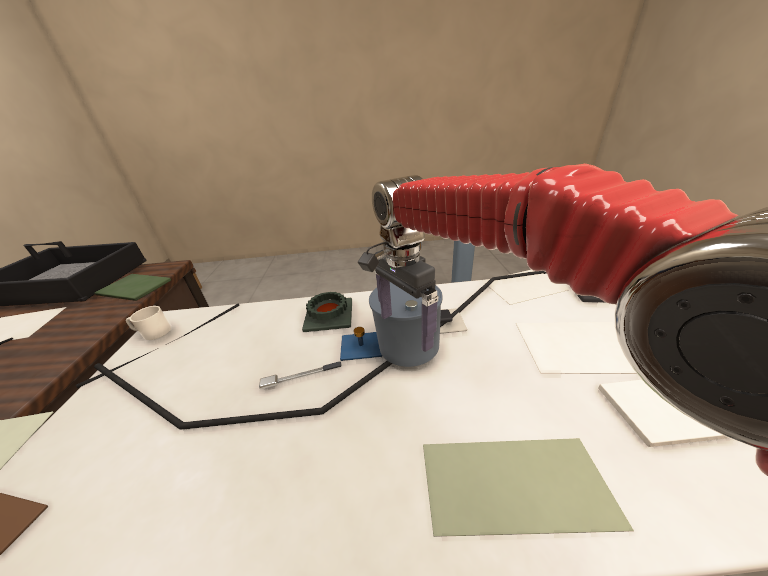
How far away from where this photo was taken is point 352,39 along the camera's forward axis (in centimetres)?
234.6

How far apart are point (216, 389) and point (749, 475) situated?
3.941 feet

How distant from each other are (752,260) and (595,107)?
3.669m

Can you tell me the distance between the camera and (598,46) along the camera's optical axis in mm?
2486

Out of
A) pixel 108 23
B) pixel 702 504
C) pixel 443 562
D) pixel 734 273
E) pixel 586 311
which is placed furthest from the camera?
pixel 108 23

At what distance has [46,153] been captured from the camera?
211.6 centimetres

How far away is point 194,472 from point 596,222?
828 mm

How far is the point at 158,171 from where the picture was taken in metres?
2.769

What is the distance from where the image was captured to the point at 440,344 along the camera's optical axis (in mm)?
887

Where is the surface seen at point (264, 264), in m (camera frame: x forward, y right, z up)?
(3.148, -1.330, 0.262)

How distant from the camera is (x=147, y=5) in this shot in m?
2.159

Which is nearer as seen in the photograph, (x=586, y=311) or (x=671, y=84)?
(x=586, y=311)

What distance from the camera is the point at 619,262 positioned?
0.178 meters

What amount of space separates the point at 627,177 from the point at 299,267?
3.312m

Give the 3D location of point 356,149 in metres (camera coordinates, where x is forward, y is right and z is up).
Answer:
(2.787, -0.271, 1.365)

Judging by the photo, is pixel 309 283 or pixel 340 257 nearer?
pixel 309 283

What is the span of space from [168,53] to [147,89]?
0.361 m

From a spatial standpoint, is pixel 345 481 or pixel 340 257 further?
pixel 340 257

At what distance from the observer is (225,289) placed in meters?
2.744

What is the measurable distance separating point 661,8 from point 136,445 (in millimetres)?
4084

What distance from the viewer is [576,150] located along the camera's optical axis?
9.633 feet

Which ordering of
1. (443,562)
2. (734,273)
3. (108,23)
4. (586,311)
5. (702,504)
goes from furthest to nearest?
(108,23)
(586,311)
(702,504)
(443,562)
(734,273)

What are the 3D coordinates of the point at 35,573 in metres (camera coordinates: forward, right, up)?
(0.492, -0.607, -0.497)
